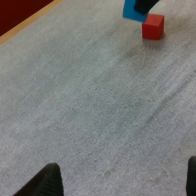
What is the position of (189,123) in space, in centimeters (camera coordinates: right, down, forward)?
(15.5, 4.4, 41.3)

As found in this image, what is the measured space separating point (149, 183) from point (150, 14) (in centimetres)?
37.8

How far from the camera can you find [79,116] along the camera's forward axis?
467 millimetres

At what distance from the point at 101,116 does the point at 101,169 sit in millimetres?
102

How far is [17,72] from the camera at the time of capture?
58.2 centimetres

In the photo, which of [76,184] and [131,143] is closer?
[76,184]

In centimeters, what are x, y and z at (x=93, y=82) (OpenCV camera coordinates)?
(-1.0, -3.1, 51.7)

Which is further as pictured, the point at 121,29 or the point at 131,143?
the point at 121,29

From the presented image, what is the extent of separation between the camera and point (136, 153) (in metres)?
0.40

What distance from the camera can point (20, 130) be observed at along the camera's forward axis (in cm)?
47.3

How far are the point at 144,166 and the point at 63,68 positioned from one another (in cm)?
29.1

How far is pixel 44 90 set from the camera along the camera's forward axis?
1.734 feet

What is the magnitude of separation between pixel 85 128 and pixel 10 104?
0.581 feet

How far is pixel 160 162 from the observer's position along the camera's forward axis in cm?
38.1

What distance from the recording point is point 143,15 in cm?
39.7

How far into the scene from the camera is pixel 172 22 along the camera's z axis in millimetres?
594

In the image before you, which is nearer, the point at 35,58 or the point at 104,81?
the point at 104,81
